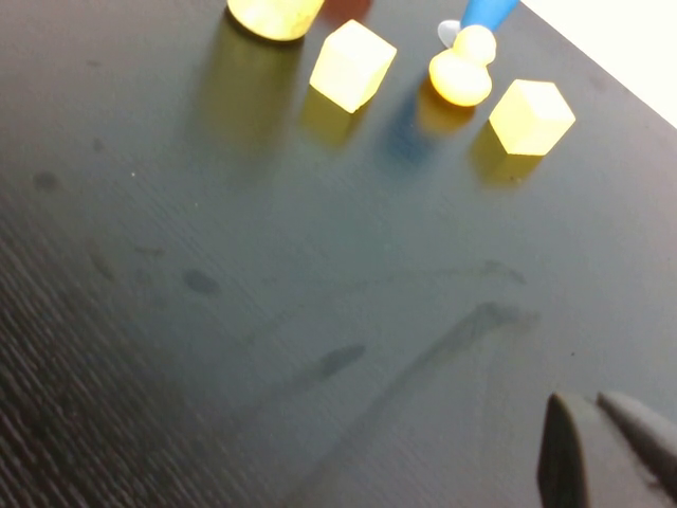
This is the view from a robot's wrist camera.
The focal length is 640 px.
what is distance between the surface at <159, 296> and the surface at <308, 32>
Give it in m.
0.252 meters
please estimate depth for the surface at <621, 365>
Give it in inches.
15.1 inches
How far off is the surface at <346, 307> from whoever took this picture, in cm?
33.3 centimeters
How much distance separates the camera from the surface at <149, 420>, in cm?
26.5 centimeters
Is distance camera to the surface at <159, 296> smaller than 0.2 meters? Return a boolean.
false
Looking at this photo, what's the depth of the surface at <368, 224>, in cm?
37.3 centimeters
